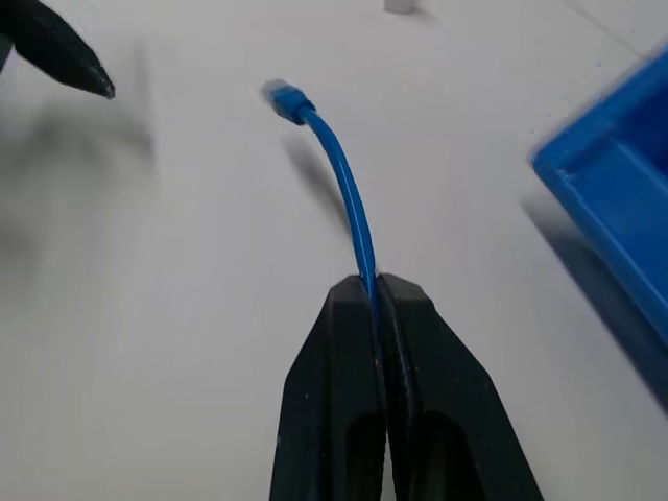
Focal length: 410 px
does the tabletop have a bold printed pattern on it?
no, it's mostly plain, with just a few faint marks.
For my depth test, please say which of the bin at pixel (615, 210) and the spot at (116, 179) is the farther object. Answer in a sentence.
The spot at (116, 179) is deeper.
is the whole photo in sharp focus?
no, parts of it look soft and blurry, like the dark pointed thing at the top left.
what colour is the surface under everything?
white or pale grey
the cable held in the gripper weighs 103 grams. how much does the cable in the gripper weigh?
103 grams
